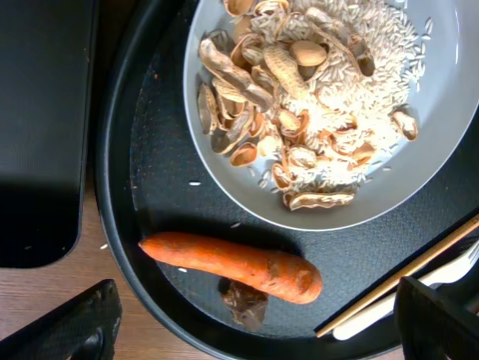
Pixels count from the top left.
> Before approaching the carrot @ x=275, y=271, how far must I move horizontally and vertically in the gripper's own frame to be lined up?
0.4 inches right, 3.1 inches down.
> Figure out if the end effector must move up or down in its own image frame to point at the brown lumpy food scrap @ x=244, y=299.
Down.
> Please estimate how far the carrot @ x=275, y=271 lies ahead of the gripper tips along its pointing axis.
Approx. 3.9 inches.
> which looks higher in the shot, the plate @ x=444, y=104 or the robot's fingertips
The plate @ x=444, y=104.
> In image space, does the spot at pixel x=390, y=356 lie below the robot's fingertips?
Yes.
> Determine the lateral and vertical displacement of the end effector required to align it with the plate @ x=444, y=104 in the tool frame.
4.9 inches right, 0.9 inches up.
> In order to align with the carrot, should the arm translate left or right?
Right.
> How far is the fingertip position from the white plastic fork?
Approx. 10.5 inches.
